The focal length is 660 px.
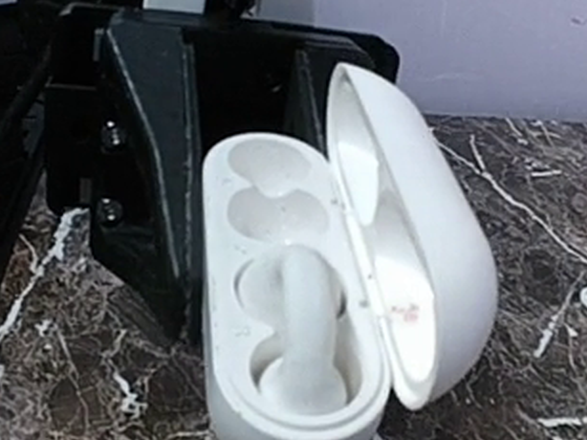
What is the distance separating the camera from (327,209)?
109 mm

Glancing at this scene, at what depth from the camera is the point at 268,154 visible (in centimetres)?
11.9

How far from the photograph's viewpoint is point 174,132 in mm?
128

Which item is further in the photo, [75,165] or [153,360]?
[153,360]

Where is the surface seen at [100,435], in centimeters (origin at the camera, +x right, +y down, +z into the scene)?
(-9.0, 10.4, 29.3)

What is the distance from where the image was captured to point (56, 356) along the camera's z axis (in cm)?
33.0

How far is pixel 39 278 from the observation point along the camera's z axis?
38.3cm

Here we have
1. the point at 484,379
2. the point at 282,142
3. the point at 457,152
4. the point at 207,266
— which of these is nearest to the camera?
the point at 207,266

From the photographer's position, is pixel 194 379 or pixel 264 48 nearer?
pixel 264 48

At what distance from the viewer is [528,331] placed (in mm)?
397

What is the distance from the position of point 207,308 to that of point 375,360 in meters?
0.025

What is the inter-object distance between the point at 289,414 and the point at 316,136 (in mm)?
75

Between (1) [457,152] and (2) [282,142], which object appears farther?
(1) [457,152]

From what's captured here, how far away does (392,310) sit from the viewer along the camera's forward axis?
0.089 metres

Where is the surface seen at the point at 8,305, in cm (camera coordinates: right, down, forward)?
(-16.6, 5.3, 35.8)

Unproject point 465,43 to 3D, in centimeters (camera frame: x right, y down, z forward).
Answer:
(19.8, -19.8, 71.3)

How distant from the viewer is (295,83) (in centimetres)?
15.8

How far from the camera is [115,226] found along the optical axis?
0.561ft

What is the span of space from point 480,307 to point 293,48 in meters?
0.106

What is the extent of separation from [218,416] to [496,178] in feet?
1.754

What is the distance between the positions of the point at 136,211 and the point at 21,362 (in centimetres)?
20.0

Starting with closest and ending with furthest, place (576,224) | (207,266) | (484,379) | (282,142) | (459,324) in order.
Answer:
(459,324) → (207,266) → (282,142) → (484,379) → (576,224)

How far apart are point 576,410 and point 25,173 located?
41.4cm
